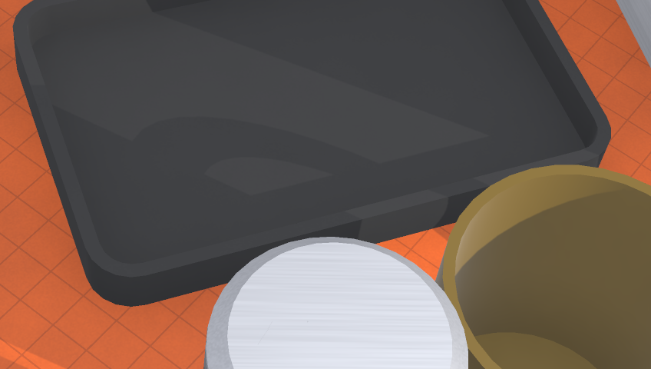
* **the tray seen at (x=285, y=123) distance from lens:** 49.5 cm
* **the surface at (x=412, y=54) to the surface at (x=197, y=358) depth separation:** 7.2 cm
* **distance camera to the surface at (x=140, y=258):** 46.0 cm
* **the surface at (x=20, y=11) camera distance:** 49.3 cm
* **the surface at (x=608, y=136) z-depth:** 48.9 cm
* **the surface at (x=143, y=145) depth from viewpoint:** 48.4 cm
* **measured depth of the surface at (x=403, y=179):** 48.7 cm
